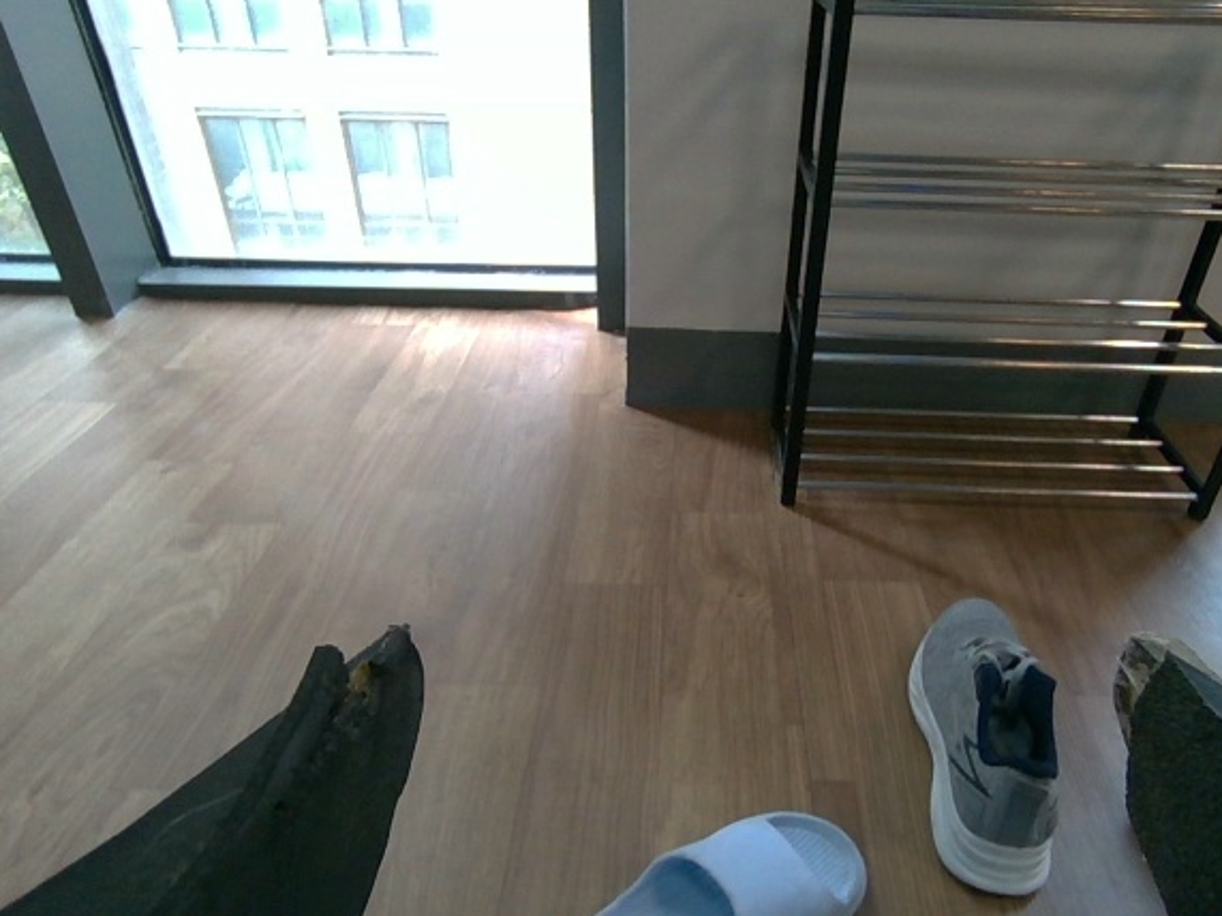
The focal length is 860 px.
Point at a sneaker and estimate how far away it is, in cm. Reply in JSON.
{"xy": [981, 696], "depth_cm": 58.2}
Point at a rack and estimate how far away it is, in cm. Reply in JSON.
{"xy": [1092, 332], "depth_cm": 108.5}
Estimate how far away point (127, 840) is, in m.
0.067
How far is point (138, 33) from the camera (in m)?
1.412
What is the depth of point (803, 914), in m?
0.522
